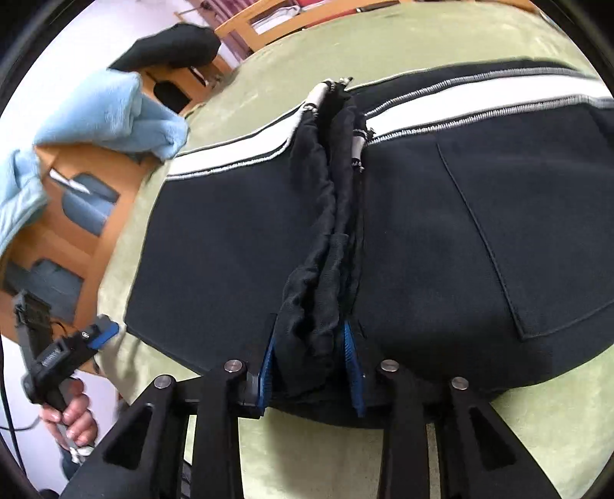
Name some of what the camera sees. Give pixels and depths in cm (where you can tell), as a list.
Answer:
- pants (441, 215): 12.6 cm
- black garment (168, 45)

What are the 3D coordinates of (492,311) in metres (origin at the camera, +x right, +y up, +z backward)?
(0.091, -0.025, -0.092)

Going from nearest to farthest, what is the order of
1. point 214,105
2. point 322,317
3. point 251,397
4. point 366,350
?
point 251,397 < point 366,350 < point 322,317 < point 214,105

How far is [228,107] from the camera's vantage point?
466 mm

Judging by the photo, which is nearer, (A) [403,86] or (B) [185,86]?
(A) [403,86]

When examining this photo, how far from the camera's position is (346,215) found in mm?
133

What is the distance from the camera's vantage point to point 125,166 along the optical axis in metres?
0.473

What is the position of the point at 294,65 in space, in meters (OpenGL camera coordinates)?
(-0.040, 0.459, -0.412)

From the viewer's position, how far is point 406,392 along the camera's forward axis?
0.206 feet

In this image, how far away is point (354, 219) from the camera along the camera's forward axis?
0.138m

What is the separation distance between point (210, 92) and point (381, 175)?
0.994 meters

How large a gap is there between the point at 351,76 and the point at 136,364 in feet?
1.534

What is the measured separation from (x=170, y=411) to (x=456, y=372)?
0.121 metres

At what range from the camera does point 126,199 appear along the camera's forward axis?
0.486 metres

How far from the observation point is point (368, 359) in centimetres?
8.2

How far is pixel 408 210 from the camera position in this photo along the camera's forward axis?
13.6cm

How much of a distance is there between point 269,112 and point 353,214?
0.933 feet

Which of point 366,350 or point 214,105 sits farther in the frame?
point 214,105
